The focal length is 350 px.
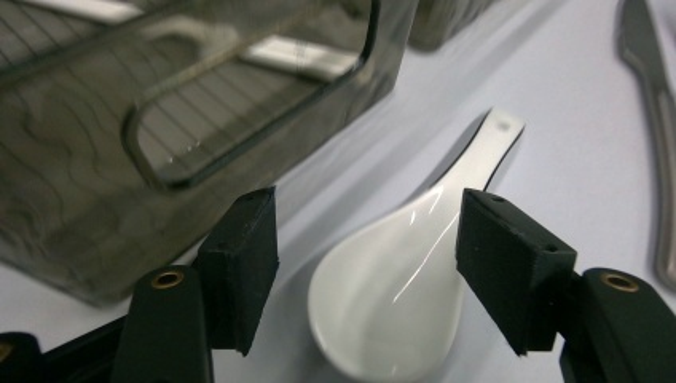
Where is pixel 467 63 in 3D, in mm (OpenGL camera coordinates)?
(69, 68, -184)

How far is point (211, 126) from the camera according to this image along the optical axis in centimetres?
14.7

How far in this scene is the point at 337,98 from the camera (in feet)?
0.43

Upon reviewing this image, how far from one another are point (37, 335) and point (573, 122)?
0.746 ft

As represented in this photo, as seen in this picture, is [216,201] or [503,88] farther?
[503,88]

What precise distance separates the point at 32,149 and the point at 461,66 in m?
0.18

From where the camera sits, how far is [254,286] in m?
0.07

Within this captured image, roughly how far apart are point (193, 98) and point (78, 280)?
0.09m

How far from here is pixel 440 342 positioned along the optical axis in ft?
0.30

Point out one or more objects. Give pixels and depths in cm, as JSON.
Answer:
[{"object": "white spoon", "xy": [399, 296], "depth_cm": 9.8}]

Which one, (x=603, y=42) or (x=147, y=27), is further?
(x=603, y=42)

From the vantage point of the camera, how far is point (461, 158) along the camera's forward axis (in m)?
0.14

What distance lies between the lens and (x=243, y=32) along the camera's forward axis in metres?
0.08

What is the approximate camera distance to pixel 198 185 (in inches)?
3.96

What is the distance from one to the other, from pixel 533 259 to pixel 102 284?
10.9cm

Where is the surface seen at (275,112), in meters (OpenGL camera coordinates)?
(-0.028, 0.035, -0.153)

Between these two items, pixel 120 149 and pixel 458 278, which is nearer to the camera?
pixel 120 149

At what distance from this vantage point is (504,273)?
0.242ft
